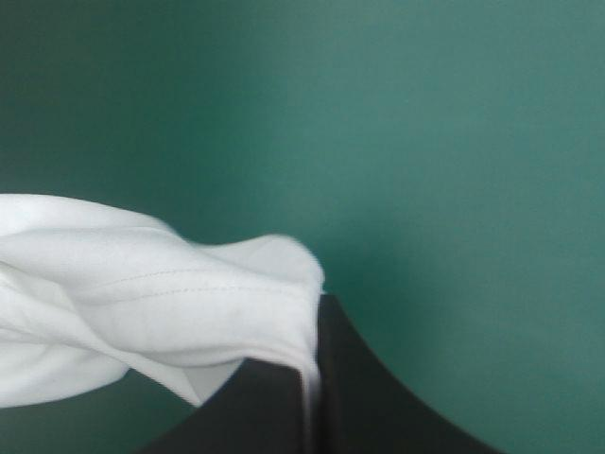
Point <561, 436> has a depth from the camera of 25.7 cm.
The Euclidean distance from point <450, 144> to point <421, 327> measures 10.7 cm.
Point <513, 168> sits 26.4 cm from the camera.
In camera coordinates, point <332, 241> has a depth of 27.6 cm.
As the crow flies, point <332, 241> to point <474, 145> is 9.8 cm.
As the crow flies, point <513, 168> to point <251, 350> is 22.1 cm.
